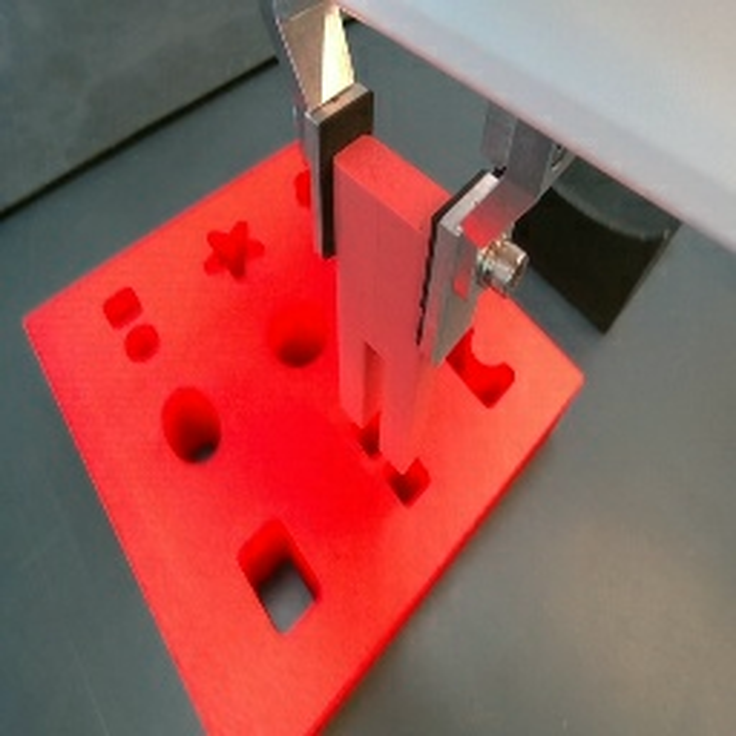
- pixel [56, 142] distance from viewpoint (millimeters): 366
- further back: pixel [708, 447] or pixel [58, 579]: pixel [708, 447]
- distance from camera to pixel [84, 421] (millimeters): 231
- more remote of pixel [720, 352] and pixel [199, 530]: pixel [720, 352]
